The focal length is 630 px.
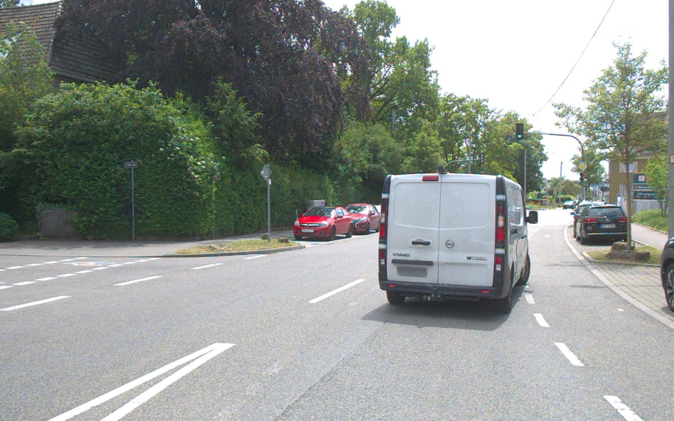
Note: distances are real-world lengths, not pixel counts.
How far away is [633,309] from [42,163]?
65.8ft

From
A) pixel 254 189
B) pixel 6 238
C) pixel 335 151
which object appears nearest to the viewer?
pixel 6 238

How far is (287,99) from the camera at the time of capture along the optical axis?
3036cm

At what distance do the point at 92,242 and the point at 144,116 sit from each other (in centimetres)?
478

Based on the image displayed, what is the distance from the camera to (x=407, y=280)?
29.2 ft

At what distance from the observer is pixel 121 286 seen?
40.7 ft

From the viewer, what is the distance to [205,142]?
25955mm

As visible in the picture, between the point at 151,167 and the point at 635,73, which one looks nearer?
the point at 635,73

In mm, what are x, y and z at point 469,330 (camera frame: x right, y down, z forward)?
(1611, 1393, 7664)

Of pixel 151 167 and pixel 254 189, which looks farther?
pixel 254 189

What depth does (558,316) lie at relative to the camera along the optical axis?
8.89 meters

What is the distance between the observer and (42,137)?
22329 mm

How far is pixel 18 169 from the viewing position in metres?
23.1

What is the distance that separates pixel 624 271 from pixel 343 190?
27453 mm

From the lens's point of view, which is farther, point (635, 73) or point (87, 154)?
point (87, 154)

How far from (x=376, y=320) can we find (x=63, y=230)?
57.8 ft

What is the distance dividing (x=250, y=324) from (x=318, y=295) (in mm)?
2635

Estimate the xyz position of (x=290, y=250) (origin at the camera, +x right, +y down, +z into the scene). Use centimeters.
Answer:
(-158, 130, 2145)

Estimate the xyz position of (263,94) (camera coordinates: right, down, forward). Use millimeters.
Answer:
(-3326, -5036, 28340)

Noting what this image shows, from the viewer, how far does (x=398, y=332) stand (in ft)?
24.8

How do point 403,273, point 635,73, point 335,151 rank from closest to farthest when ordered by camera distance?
point 403,273, point 635,73, point 335,151

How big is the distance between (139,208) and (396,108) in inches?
1647

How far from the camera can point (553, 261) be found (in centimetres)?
1736
